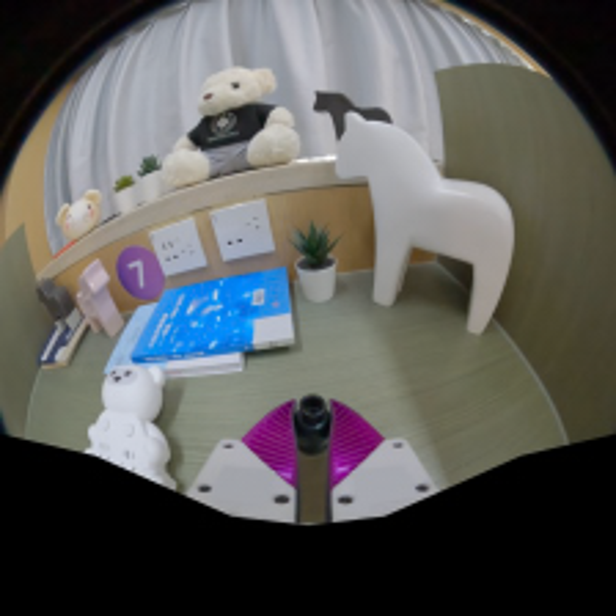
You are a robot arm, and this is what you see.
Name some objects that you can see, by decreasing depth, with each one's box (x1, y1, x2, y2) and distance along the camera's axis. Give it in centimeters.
- potted green plant: [113, 176, 138, 214], 37.0 cm
- purple round sign: [116, 248, 165, 300], 36.3 cm
- potted green plant: [292, 223, 341, 302], 35.7 cm
- potted green plant: [138, 154, 165, 204], 35.2 cm
- white wall socket: [148, 217, 206, 275], 34.6 cm
- white wall socket: [209, 198, 275, 261], 34.2 cm
- blue book: [132, 267, 294, 363], 31.3 cm
- small plush toy: [162, 66, 300, 187], 31.1 cm
- black horse figurine: [314, 91, 393, 140], 30.5 cm
- white horse figurine: [336, 113, 514, 333], 22.7 cm
- white bear figurine: [85, 366, 176, 490], 15.3 cm

